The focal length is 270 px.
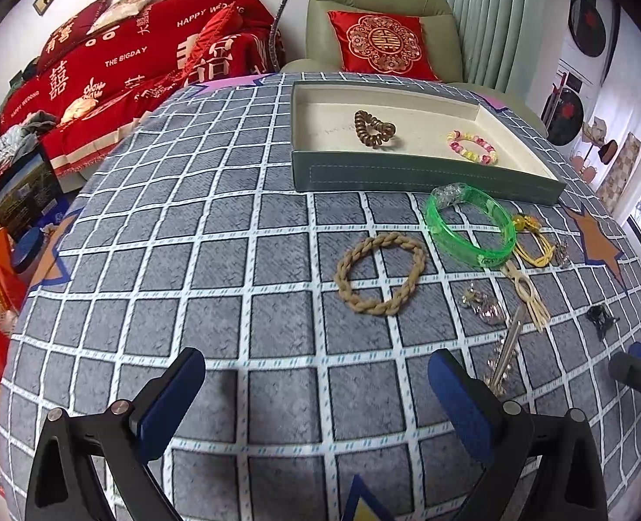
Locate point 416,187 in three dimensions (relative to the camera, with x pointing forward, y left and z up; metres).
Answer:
(0.201, -0.077, 0.059)

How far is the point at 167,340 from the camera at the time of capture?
0.126 meters

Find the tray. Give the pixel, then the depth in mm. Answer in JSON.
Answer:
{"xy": [422, 175], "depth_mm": 191}

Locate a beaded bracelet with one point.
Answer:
[472, 148]

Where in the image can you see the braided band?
(377, 273)

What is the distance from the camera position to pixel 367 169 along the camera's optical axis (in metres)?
0.186

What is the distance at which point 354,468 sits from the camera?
9.1 cm

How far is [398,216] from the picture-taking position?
7.30 inches

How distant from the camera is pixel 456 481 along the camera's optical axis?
83mm

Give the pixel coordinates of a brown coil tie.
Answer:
[374, 127]

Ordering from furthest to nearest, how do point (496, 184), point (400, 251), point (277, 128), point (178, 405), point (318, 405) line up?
point (277, 128) → point (496, 184) → point (400, 251) → point (318, 405) → point (178, 405)

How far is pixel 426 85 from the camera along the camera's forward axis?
17.94 inches

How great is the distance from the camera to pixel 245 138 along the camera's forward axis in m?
0.261

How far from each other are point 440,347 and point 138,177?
302 millimetres

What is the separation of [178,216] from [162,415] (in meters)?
0.158

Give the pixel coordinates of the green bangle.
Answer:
(469, 225)

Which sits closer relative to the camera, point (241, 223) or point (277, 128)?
point (241, 223)

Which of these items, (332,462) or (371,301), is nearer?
(332,462)

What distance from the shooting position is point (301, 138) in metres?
0.246

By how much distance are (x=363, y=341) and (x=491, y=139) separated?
355 mm

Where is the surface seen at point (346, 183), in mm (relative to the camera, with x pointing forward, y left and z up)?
(196, -20, 58)

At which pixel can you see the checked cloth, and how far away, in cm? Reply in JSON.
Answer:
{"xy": [235, 279], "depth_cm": 15.2}

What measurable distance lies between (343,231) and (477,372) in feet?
0.391
